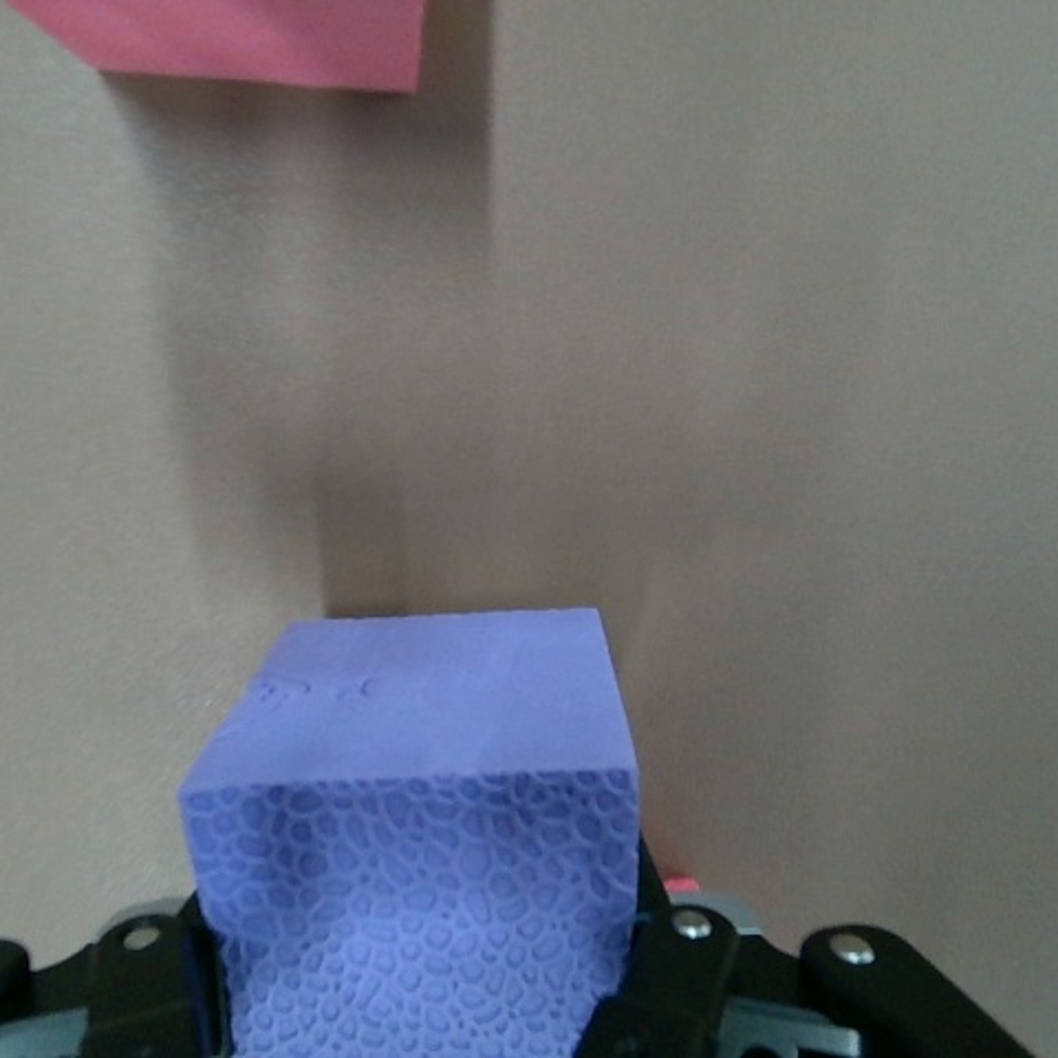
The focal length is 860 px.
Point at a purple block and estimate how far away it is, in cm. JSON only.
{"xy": [413, 814], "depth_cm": 10.9}
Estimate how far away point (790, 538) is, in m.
0.194
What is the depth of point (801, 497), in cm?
19.1
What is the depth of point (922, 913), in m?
0.227
